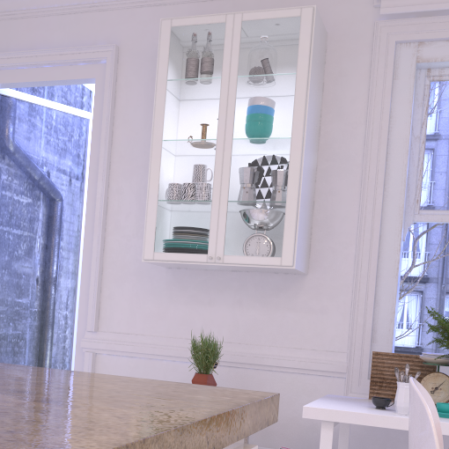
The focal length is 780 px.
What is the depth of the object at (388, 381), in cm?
377.6
